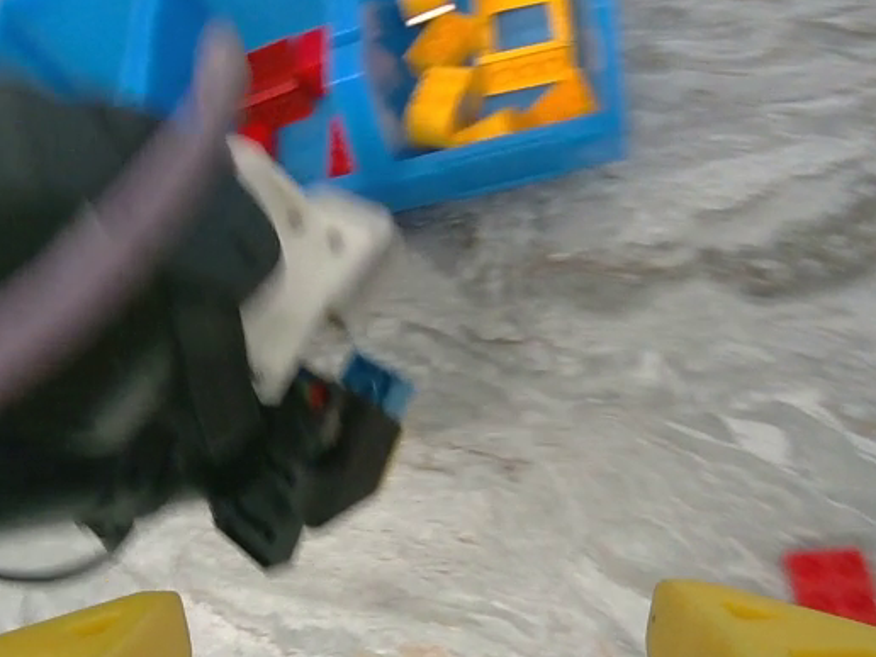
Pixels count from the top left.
how far do the fingers have to go forward to get to the red brick
A) 16.2 centimeters
B) 27.5 centimeters
A
quick check: the red brick left or right of the tool tip
A) right
B) left
A
